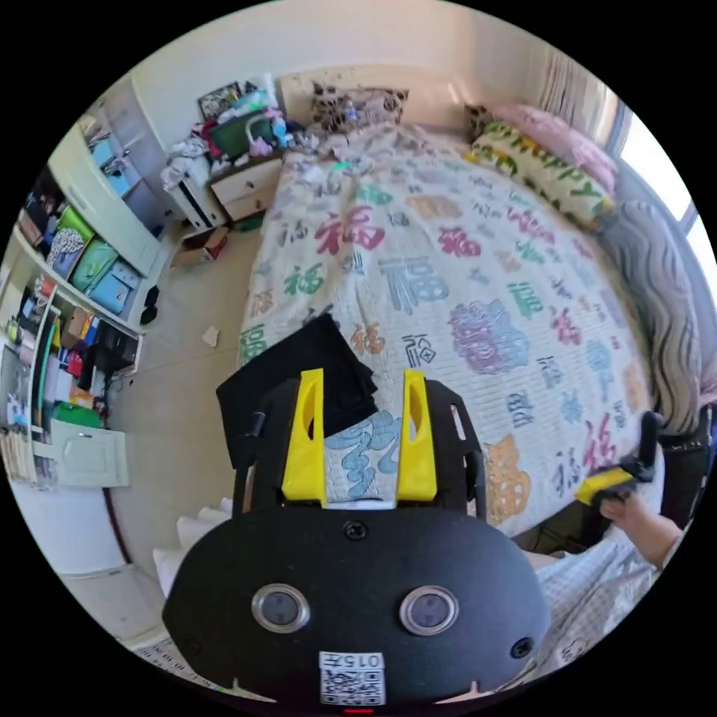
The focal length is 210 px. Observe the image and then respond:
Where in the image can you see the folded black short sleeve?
(298, 373)

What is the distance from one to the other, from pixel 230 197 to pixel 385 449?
2078mm

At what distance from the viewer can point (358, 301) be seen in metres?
0.526

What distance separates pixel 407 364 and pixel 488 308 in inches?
11.48

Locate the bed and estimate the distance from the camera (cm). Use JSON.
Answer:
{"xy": [479, 298], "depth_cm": 51.3}

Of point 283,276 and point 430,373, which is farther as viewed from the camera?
point 283,276

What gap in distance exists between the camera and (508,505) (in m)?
0.352

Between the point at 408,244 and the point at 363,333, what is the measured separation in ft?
1.154

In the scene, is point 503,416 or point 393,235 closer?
point 503,416

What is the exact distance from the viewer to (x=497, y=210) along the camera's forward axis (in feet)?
2.130

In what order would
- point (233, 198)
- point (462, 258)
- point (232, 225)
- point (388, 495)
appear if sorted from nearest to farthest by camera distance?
point (388, 495)
point (462, 258)
point (233, 198)
point (232, 225)

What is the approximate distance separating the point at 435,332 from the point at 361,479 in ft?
1.242

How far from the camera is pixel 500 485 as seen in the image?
0.373 metres

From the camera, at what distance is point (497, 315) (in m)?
0.494

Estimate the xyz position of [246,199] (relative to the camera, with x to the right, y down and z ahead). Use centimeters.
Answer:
(-94.8, -137.2, 125.2)

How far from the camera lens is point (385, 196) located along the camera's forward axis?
69.8 centimetres

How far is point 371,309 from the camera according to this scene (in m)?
0.517

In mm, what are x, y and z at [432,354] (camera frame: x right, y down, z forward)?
(167, -25, 472)

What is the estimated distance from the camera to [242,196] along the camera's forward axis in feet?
3.980
